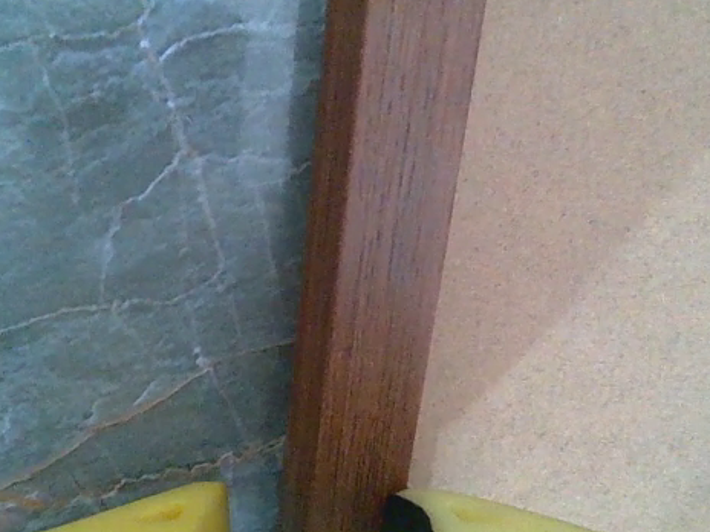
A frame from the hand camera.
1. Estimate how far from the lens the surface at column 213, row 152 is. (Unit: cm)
around 8.1 cm
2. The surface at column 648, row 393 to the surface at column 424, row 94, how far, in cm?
around 7.8 cm
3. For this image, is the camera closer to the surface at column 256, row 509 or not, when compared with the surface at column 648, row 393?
yep
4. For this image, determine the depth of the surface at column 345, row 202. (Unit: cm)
around 7.9 cm
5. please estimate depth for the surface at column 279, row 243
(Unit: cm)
around 8.7 cm
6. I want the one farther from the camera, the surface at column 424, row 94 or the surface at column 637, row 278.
the surface at column 637, row 278
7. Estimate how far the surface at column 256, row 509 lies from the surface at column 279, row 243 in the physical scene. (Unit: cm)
around 4.6 cm
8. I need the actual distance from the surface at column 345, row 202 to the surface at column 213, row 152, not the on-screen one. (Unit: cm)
around 1.9 cm
